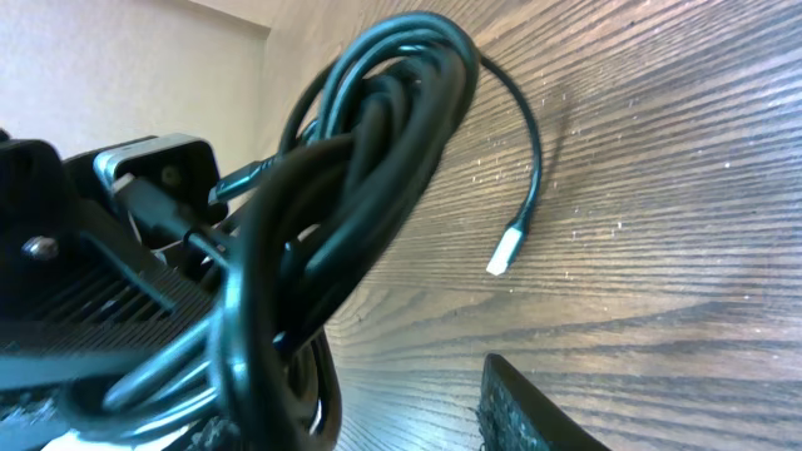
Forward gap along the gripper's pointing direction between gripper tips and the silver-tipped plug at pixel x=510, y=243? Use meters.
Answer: 0.125
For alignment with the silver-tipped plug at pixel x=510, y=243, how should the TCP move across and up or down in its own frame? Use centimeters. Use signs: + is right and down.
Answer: [6.0, 3.0]
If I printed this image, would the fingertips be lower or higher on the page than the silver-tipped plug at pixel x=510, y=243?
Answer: lower
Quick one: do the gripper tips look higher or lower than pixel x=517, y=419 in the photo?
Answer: higher
